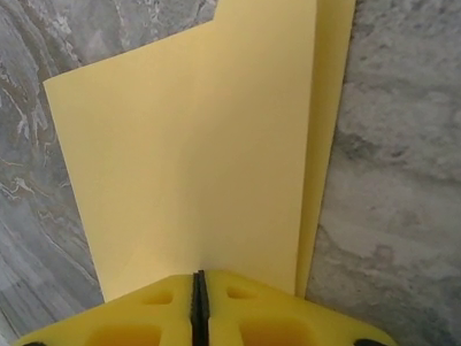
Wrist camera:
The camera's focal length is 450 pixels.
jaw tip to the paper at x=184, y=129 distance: 4 cm
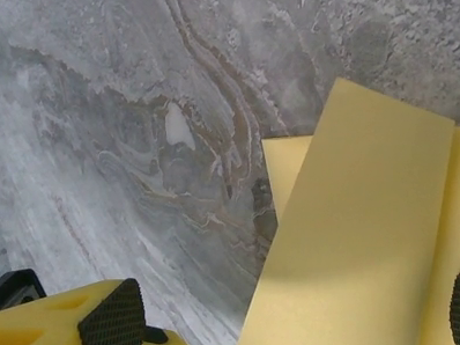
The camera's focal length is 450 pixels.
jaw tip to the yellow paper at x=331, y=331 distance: 1 cm
